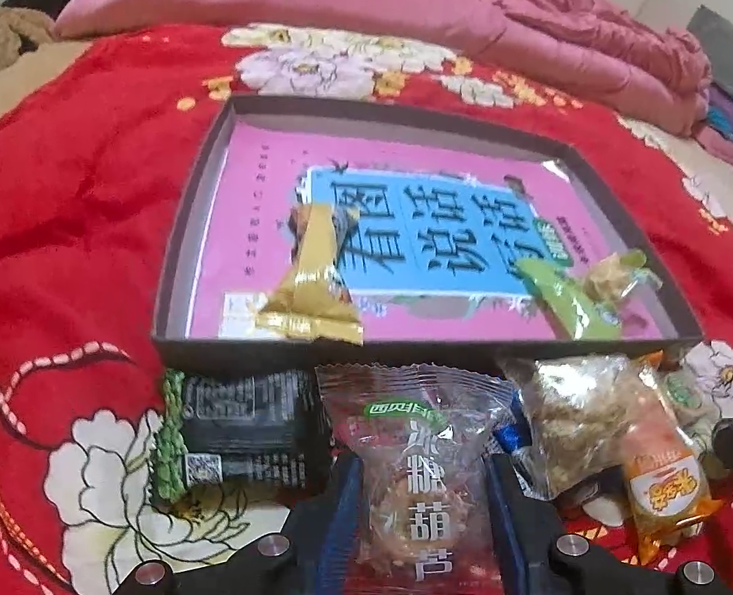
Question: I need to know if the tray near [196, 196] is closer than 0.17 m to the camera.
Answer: No.

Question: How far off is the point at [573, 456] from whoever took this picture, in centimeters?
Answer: 13.1 cm.

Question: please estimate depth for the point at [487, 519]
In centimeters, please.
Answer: 8.9 cm.

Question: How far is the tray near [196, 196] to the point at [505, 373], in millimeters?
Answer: 183 mm.

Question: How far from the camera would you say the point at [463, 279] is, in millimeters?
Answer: 232 mm.

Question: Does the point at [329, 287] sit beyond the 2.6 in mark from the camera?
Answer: Yes.

